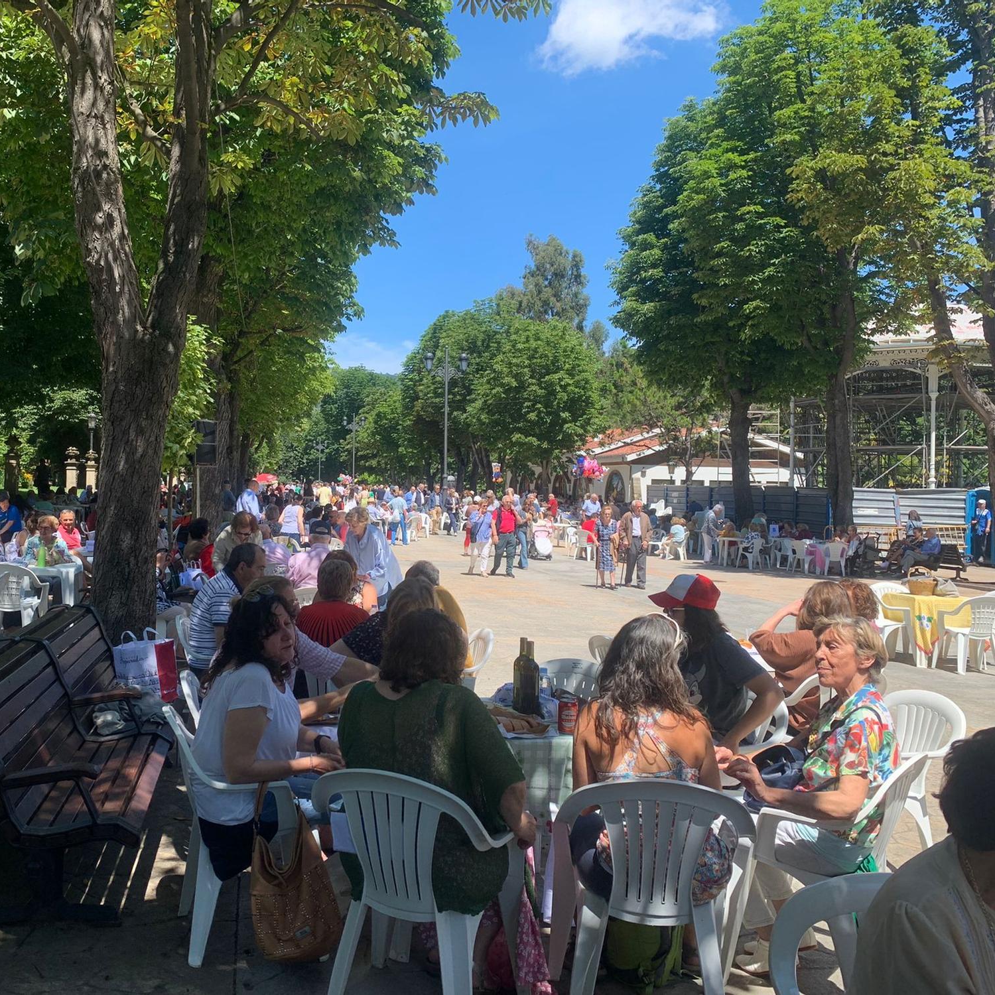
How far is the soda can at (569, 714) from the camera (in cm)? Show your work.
Edges: (569, 691), (567, 734)
Real span ≈ 19.3 cm
Span in pixels = √((569 - 567)² + (734 - 691)²) = 43 px
Focal length ≈ 940 px
Distance from the camera = focal length · real span / span in pixels = 940 · 19.3 / 43 = 421.9 cm
